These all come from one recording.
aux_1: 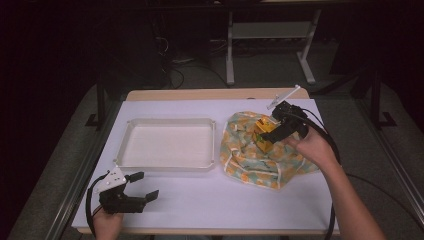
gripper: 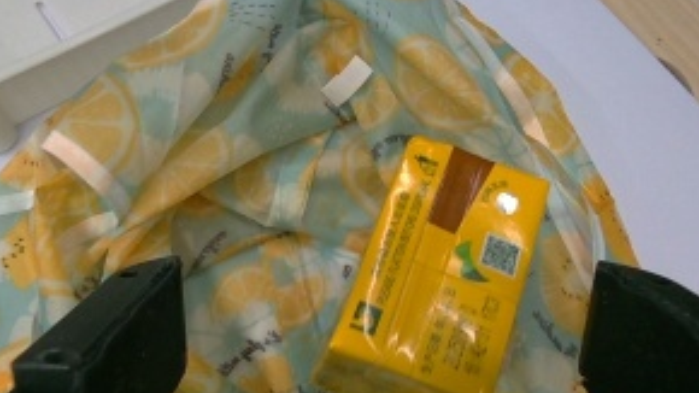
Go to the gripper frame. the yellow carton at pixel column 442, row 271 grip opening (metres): 0.039
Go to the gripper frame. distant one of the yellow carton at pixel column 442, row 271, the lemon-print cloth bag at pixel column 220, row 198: lemon-print cloth bag
